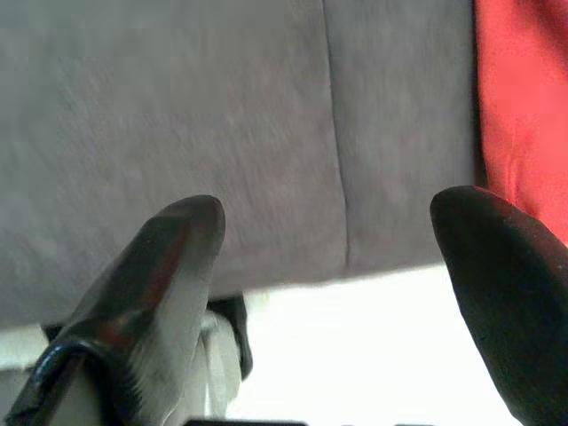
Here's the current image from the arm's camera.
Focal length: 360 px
### Distance from camera: which is greater, the point at (321, 160) or the point at (533, 295)?
the point at (321, 160)

### What distance separates the point at (501, 30) from the camera (millimeters)?
about 204 mm

### How far is the point at (512, 222) from where the picture was taken (millimeters)?
about 71 mm

### What is the depth value of the point at (113, 150) (millimeters)?
about 218 mm

### What is the distance between the point at (512, 222) and the point at (321, 160), measured point to point (millimeters)?
about 182 mm

### depth check: the point at (213, 245) beyond the point at (53, 53)?
no

### Measure the straight-line distance from the point at (53, 53) to the point at (533, 295). [millimeters]
about 246 mm

### Roughly how far is the point at (113, 150) from the point at (213, 245) in the actual scene (millimeters)?
about 162 mm

